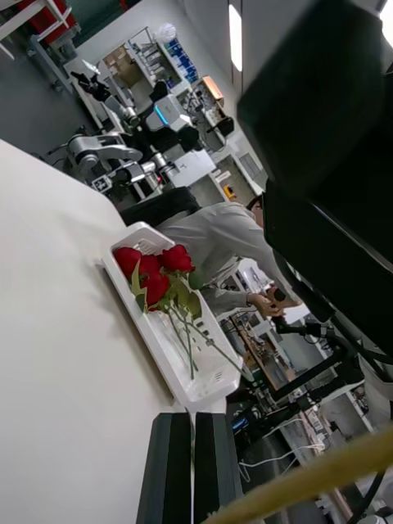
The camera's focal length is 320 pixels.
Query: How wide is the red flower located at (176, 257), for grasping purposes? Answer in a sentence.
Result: Side to side, the width of the red flower located at (176, 257) is about 6.8 centimeters.
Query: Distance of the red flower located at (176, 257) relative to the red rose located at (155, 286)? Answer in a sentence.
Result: The distance of the red rose located at (155, 286) from the red flower located at (176, 257) is about 11.9 centimeters.
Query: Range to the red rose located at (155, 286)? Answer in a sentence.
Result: The camera sees the red rose located at (155, 286) at a depth of 68.5 centimeters.
